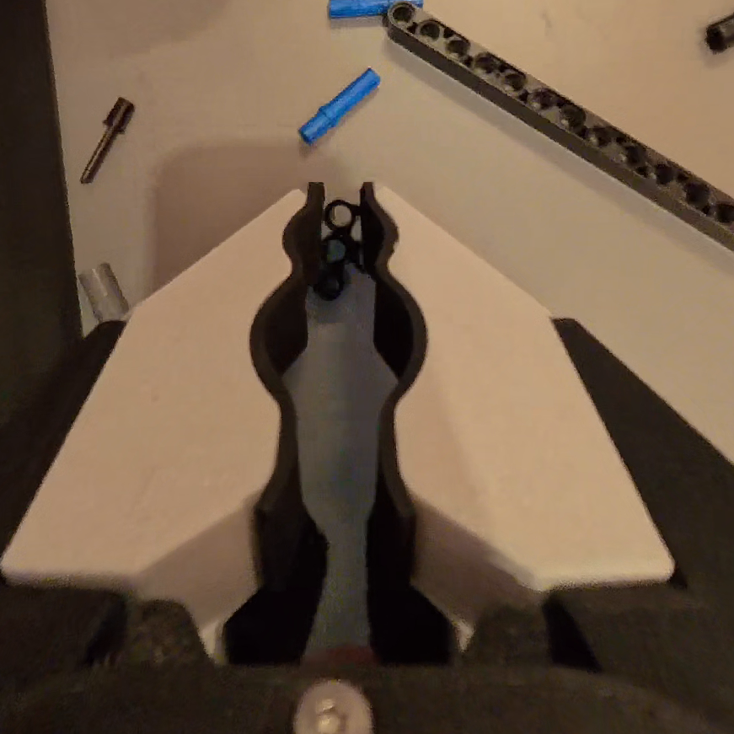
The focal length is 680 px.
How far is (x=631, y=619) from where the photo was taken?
66 millimetres

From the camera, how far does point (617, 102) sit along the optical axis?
0.16m

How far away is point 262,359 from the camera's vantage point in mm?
89

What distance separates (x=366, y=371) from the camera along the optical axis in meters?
0.16

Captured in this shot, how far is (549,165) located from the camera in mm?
161

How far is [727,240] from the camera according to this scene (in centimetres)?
15.5

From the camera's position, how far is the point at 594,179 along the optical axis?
0.16m
